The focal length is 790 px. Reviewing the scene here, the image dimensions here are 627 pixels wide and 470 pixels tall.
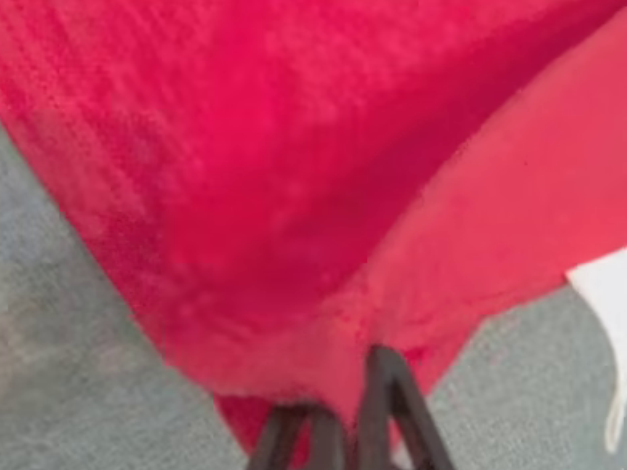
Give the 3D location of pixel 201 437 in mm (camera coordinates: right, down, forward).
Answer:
(-26, 47, 183)

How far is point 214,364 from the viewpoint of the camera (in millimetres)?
156

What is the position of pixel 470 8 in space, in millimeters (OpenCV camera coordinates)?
(38, -54, 193)

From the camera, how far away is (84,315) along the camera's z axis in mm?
172

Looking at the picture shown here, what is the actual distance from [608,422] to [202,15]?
0.528ft

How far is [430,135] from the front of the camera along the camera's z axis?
7.38 inches

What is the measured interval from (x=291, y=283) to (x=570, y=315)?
0.310ft

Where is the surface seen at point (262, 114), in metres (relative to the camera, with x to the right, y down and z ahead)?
(-0.011, -0.026, 0.177)

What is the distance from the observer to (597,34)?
19.4 cm

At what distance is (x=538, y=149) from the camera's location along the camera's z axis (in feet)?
0.621

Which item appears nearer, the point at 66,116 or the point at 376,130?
the point at 66,116

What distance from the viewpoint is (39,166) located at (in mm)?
166

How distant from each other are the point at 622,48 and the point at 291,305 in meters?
0.108

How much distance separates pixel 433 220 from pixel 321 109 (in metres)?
0.036

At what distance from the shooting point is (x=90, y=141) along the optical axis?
0.547 ft

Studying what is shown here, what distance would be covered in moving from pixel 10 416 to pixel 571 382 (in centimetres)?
14.9

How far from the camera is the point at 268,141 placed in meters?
0.178

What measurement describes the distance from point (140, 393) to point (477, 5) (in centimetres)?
12.1

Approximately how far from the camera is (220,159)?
0.573 ft
